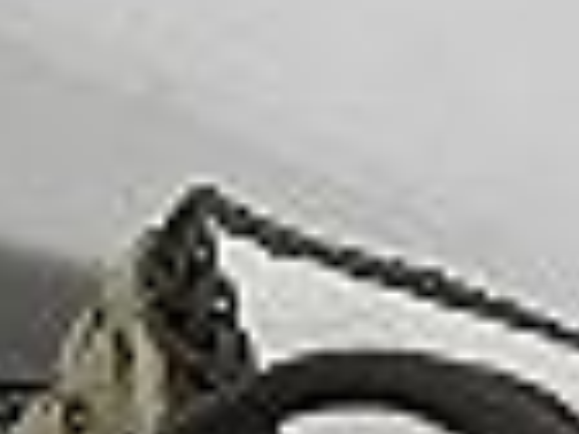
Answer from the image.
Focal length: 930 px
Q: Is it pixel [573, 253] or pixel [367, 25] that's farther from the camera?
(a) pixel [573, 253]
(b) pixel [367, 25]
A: a
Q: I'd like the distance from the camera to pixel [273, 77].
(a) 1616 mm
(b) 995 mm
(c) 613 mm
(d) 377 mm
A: d
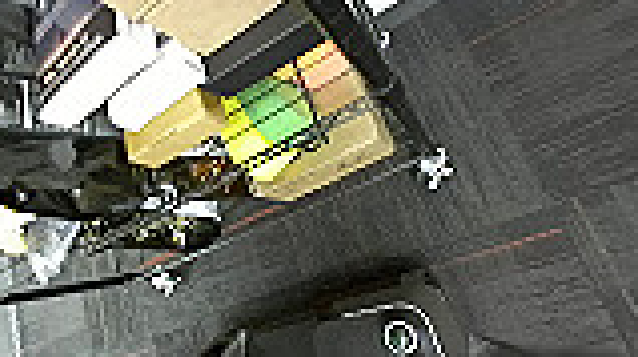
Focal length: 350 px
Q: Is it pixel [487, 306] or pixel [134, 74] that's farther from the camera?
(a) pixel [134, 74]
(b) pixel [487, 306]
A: b
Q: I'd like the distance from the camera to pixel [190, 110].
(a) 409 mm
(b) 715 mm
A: a
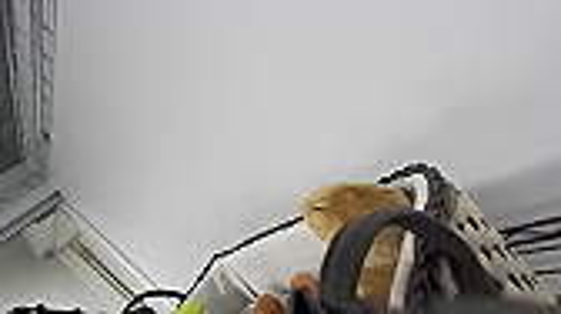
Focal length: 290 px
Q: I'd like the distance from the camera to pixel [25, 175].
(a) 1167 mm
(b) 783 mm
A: a
